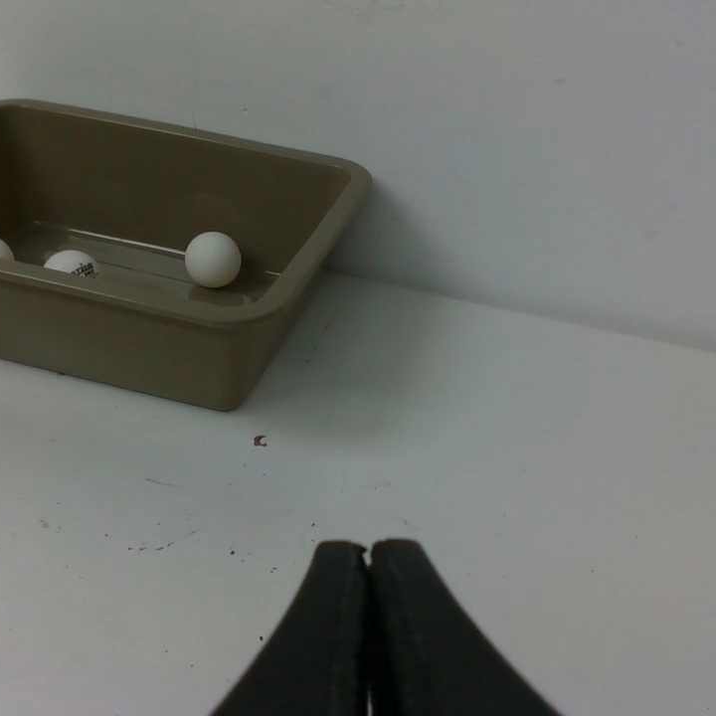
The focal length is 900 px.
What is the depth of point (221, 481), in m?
0.498
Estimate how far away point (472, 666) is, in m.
0.084
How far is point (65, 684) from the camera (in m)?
0.392
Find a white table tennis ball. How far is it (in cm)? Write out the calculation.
Pixel: (211, 250)
Edge pixels: (185, 260), (241, 260)
Apparent size = 241 - 185 = 56 px
Real size ≈ 3.9 cm
Depth = focal length * real size / apparent size = 900 * 3.9 / 56 = 62.7 cm
